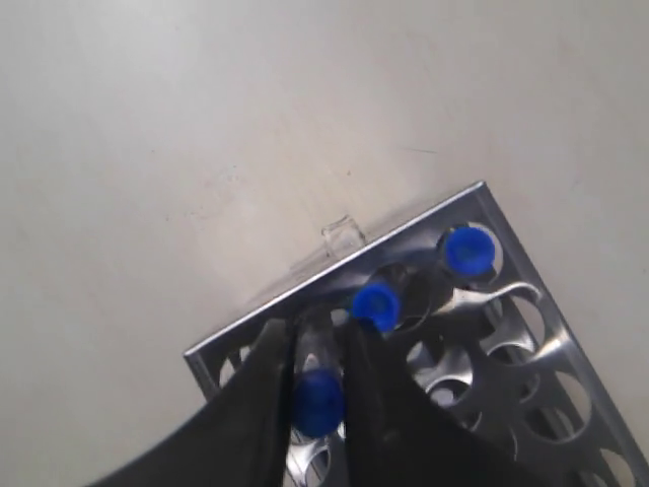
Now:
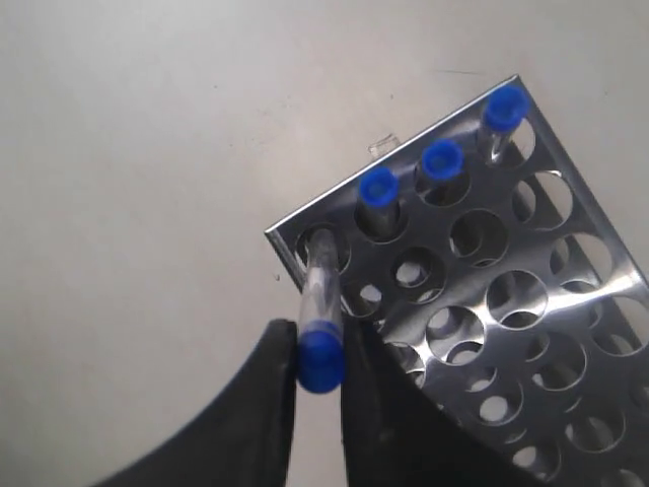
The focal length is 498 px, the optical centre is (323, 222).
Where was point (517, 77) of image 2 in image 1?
[483, 184]
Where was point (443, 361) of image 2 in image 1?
out of view
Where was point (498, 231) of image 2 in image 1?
[460, 361]
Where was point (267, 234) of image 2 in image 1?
[186, 357]
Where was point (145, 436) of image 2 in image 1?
out of view
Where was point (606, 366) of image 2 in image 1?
out of view
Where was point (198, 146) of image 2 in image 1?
[128, 218]
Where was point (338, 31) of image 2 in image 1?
[293, 101]
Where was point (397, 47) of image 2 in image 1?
[356, 121]
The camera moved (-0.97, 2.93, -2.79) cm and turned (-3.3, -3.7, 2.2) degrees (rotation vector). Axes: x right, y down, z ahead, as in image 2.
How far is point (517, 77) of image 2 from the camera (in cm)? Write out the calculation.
Same point in image 1: (483, 184)
Lens distortion: small
Corrected for the turn = (483, 184) rotated by (3.3, 3.7, -2.2) degrees = (518, 147)
Disparity in y = 147 - 77 = 70 px
Pixels from centre = 147 - 222 = -75 px
Depth = (focal length * move down - pixels from centre * move ahead) / disparity = (498 * 2.93 - (-75) * (-2.79)) / 70 = (1459.14 - 209.25) / 70 = 1249.89 / 70 = 17.9 cm
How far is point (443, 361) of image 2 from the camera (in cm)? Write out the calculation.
Same point in image 1: out of view, so can't triangulate
Depth by eye ~ 18.5 cm
